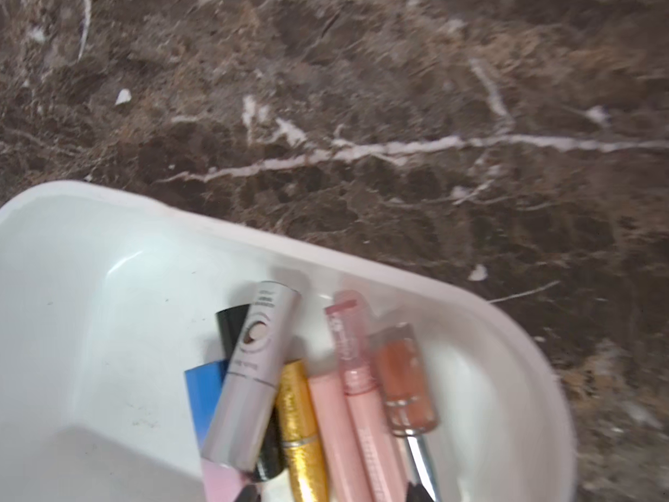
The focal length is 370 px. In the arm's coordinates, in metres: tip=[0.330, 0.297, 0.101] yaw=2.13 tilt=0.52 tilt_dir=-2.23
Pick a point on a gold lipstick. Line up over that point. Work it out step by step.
Gold lipstick: at (300, 440)
Spot straight below the gripper: (365, 387)
Error right in the picture ≈ -0.031 m
Error up in the picture ≈ -0.024 m
Picture right, in the arm's axes = (cos(yaw), sin(yaw)) = (cos(2.13), sin(2.13)) = (-0.531, 0.848)
Picture up, in the arm's axes = (-sin(yaw), cos(yaw)) = (-0.848, -0.531)
Move = error right * picture right + error up * picture up = -0.031 * (-0.531, 0.848) + (-0.024) * (-0.848, -0.531) = (0.037, -0.014) m
Goal = tip + move = (0.330, 0.297) + (0.037, -0.014) = (0.367, 0.283) m
Distance to move = sqrt(0.037^2 + (-0.014)^2) = 0.040 m
Lined up already (within 0.02 m)? 0.040 >= 0.02, so no
